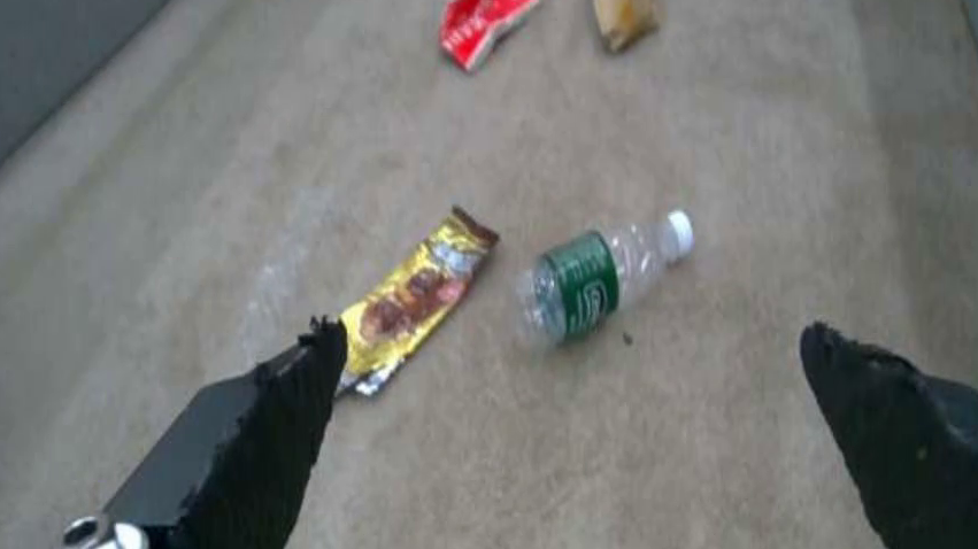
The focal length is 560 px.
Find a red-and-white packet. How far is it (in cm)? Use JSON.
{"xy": [490, 1], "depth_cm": 79.6}
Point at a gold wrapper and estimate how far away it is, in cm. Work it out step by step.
Location: (390, 323)
Edges: (383, 281), (435, 327)
Apparent span = √((435 − 383)² + (327 − 281)²) = 69 px
True span ≈ 6.8 cm
Distance from the camera = focal length × true span / apparent span = 560 × 6.8 / 69 = 55.2 cm
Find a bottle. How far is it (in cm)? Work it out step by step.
Location: (597, 275)
Edges: (519, 315), (691, 234)
Apparent span = √((691 − 519)² + (315 − 234)²) = 190 px
True span ≈ 17.3 cm
Distance from the camera = focal length × true span / apparent span = 560 × 17.3 / 190 = 51.0 cm
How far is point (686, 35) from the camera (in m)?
0.733
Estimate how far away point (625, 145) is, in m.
0.634
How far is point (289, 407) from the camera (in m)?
0.097
